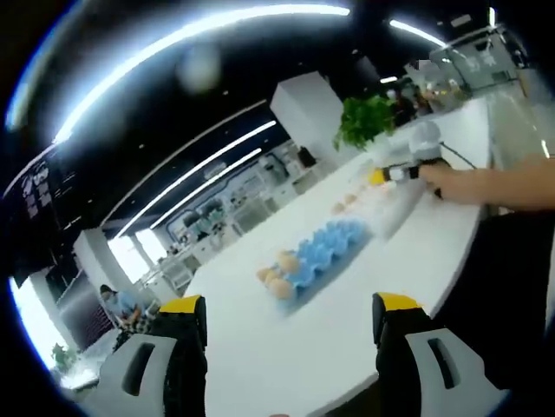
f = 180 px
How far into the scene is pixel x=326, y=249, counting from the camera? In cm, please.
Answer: 36.5 cm
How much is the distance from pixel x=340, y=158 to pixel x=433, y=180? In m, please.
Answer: 3.407 m
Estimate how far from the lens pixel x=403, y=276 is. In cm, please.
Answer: 22.0 cm
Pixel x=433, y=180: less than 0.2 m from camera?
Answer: No
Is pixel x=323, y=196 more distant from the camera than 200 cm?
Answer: No
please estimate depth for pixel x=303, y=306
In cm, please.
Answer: 30.3 cm
